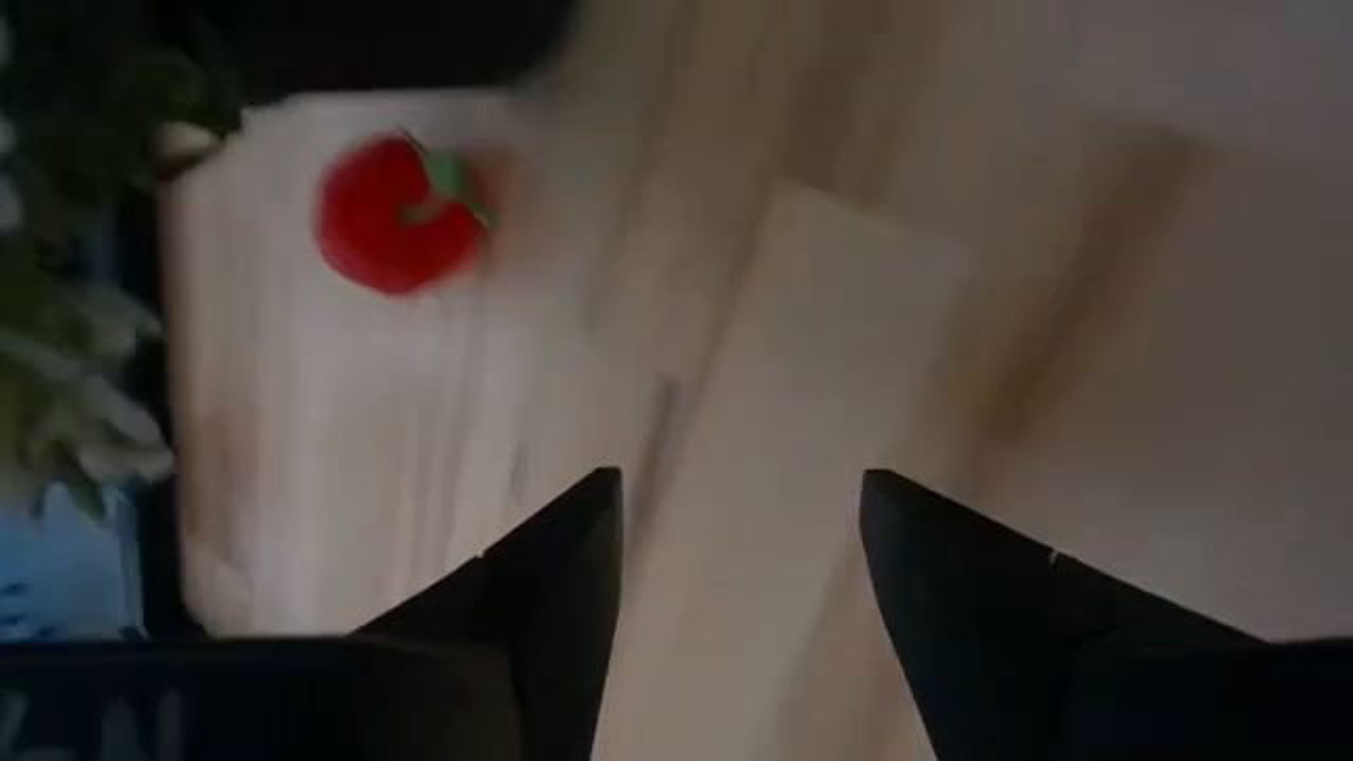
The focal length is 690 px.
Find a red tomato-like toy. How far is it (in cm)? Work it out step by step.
Pixel: (402, 220)
Opposite edges: (319, 249), (471, 179)
Span in pixels = √((471 − 319)² + (249 − 179)²) = 167 px
Physical span ≈ 4.1 cm
Depth = focal length × physical span / span in pixels = 690 × 4.1 / 167 = 16.9 cm
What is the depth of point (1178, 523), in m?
0.115
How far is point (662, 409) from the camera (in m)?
0.165
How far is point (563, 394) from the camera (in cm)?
18.1
